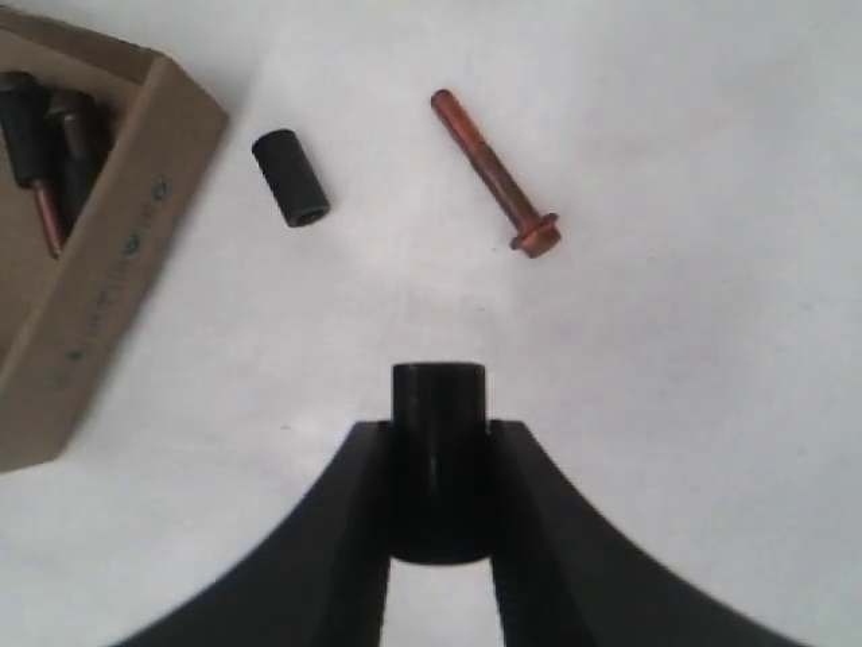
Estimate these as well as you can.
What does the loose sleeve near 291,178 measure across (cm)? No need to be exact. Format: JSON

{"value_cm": 2}

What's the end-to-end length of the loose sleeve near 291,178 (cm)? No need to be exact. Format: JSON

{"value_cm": 4}

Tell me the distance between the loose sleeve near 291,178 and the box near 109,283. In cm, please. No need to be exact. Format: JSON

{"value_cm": 8}

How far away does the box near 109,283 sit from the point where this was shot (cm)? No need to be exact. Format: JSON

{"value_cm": 25}

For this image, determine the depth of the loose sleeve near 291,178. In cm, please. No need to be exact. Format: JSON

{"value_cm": 26}

